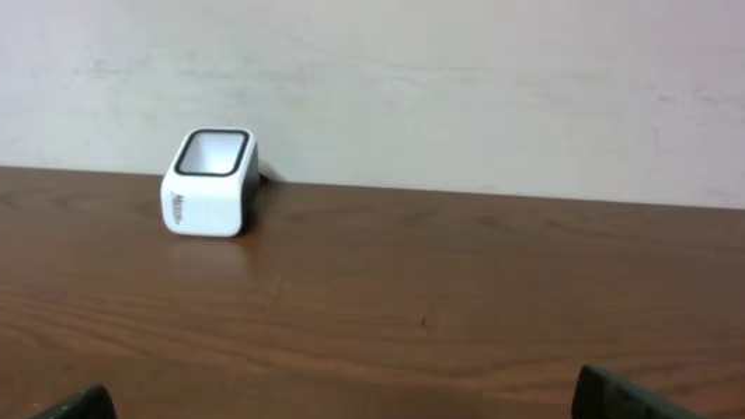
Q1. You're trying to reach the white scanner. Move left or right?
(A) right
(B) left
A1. B

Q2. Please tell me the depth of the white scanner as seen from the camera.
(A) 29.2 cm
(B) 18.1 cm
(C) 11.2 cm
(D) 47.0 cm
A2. D

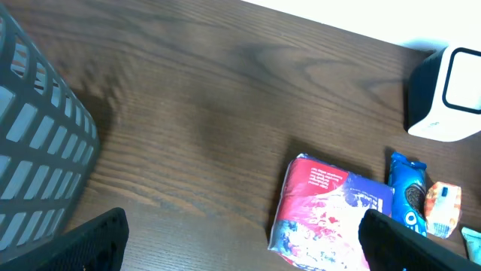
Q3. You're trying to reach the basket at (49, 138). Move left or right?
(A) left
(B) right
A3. A

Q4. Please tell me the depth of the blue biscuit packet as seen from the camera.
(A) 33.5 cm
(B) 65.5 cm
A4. A

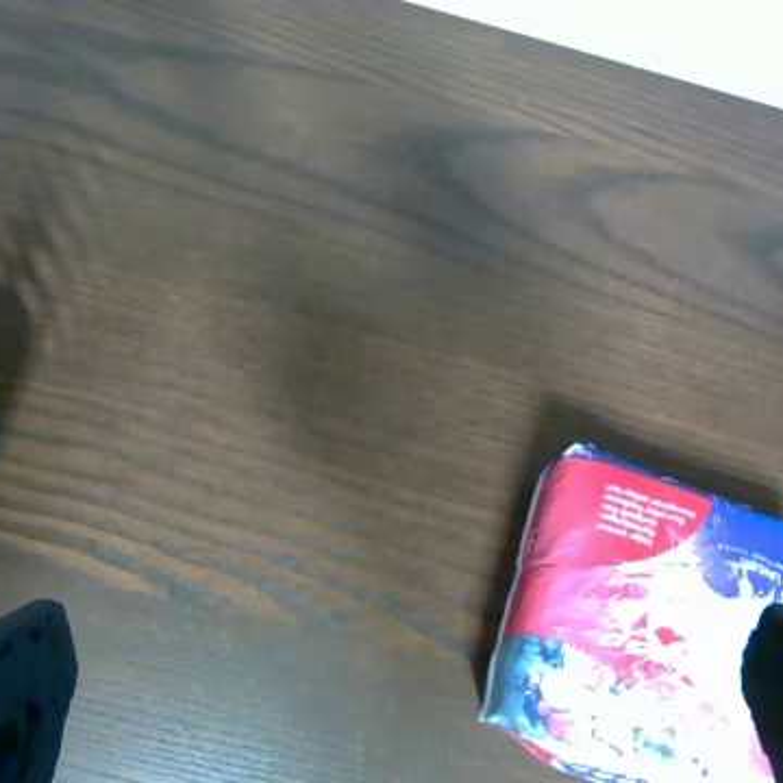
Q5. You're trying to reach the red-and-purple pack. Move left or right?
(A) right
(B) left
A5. A

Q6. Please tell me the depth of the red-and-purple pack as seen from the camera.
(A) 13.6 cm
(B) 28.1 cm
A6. B

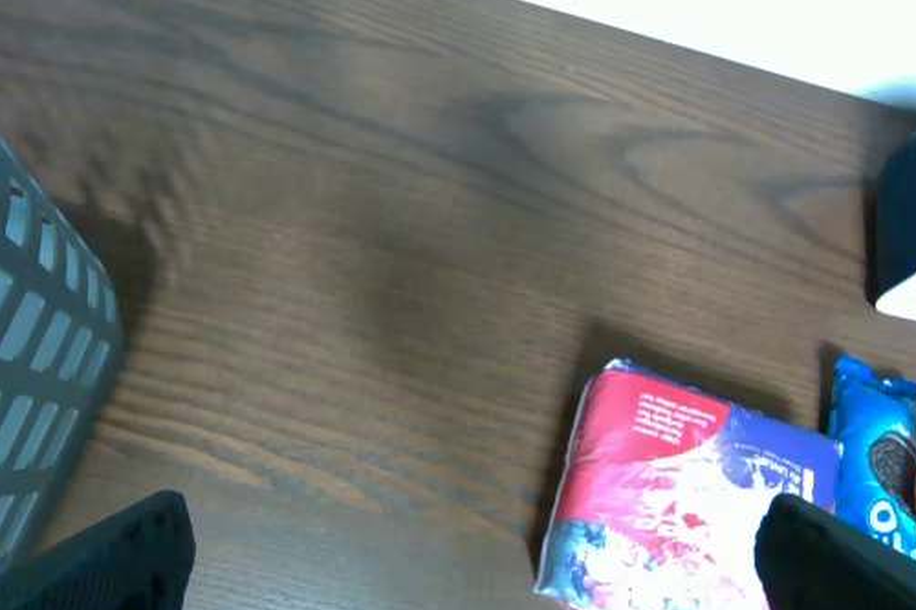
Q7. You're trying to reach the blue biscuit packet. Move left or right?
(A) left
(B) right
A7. B

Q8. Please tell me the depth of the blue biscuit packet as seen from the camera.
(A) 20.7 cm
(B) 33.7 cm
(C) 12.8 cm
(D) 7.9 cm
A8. B

